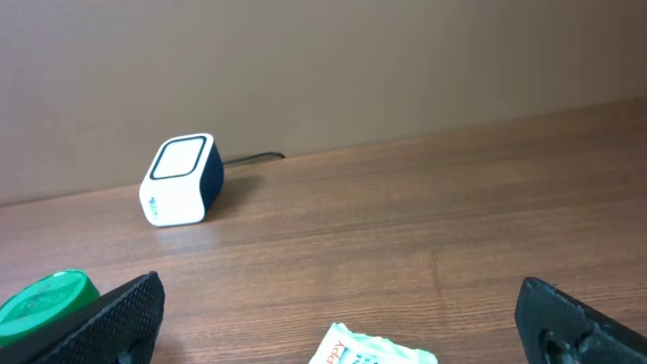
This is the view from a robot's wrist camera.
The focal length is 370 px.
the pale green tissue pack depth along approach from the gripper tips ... 10.5 cm.
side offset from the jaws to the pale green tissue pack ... 0.4 cm right.
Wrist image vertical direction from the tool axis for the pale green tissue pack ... Down.
